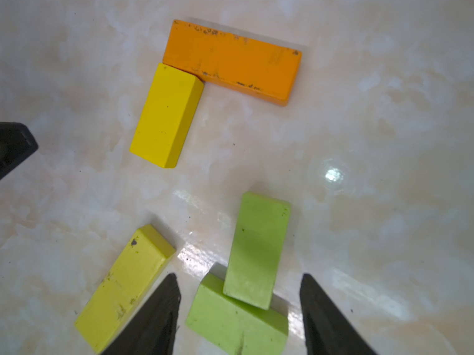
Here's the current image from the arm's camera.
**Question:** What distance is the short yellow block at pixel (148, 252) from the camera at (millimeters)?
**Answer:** 142 millimeters

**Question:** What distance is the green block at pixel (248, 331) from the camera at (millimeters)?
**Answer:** 127 millimeters

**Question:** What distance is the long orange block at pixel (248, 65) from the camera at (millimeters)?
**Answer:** 129 millimeters

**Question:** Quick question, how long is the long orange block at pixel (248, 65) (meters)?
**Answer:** 0.087 meters

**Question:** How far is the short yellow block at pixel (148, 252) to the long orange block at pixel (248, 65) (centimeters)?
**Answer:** 13.1 centimeters

